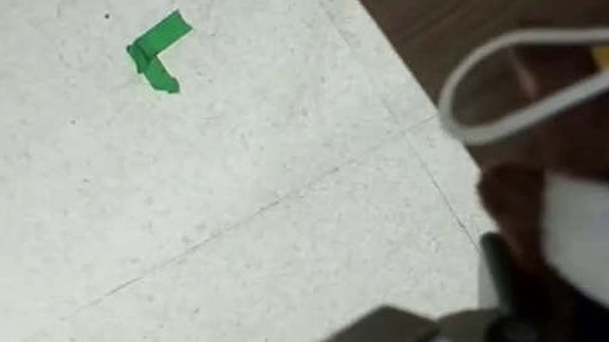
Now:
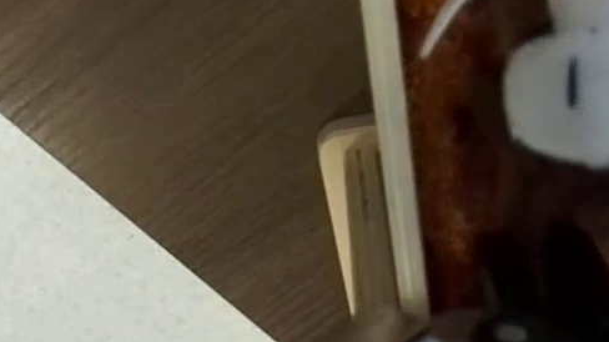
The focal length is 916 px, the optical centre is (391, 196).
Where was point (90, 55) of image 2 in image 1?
out of view
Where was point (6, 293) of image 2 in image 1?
out of view
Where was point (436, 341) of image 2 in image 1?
on the gripper
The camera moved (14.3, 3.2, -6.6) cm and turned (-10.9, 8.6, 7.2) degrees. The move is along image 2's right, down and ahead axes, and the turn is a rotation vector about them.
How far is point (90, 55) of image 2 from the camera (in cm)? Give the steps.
Same point in image 1: out of view, so can't triangulate
Depth by eye: about 25.4 cm
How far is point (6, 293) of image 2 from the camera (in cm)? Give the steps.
Same point in image 1: out of view, so can't triangulate
Depth by eye: about 120.4 cm
